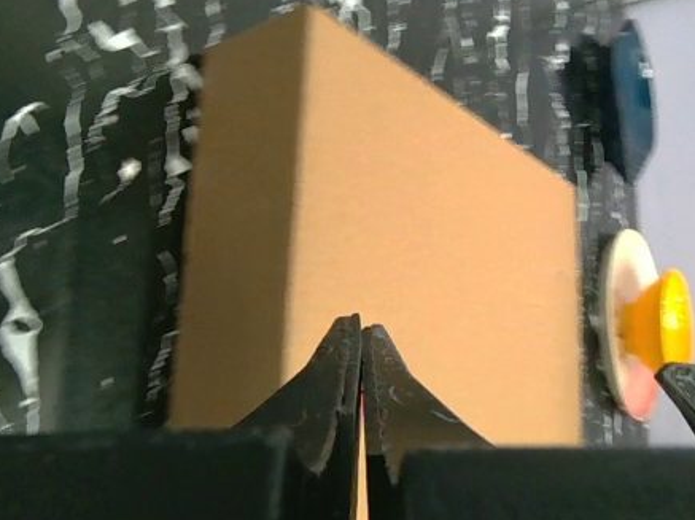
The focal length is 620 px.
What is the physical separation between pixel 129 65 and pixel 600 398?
53.8cm

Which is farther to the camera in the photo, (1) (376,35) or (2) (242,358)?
(1) (376,35)

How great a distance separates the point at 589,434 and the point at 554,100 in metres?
0.314

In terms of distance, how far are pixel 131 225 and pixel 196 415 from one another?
0.072m

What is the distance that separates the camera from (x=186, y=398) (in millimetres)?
227

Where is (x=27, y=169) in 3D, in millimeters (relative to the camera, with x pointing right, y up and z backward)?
(-101, 29, -200)

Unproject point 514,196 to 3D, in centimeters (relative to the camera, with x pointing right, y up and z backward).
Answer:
(9.1, 3.5, -33.3)

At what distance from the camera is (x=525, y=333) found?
33.2 cm

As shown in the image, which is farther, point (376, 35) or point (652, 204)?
point (652, 204)

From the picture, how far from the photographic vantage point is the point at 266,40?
0.227 metres

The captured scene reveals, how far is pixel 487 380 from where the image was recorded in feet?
0.970

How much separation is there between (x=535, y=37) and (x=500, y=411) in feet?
1.236

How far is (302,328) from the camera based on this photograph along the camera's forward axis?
203 millimetres

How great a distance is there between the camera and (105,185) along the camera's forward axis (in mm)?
220

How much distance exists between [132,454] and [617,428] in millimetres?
688

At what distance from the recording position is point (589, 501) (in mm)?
35

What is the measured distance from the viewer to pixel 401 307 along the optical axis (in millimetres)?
245

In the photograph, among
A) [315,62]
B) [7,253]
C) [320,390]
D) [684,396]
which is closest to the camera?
[320,390]

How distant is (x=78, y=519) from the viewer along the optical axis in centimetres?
3.6

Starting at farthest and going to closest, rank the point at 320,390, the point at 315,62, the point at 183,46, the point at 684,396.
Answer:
the point at 684,396
the point at 183,46
the point at 315,62
the point at 320,390

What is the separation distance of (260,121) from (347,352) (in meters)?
0.128

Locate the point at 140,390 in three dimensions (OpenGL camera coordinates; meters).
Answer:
(-0.074, -0.046, -0.224)

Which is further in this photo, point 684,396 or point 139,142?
point 684,396
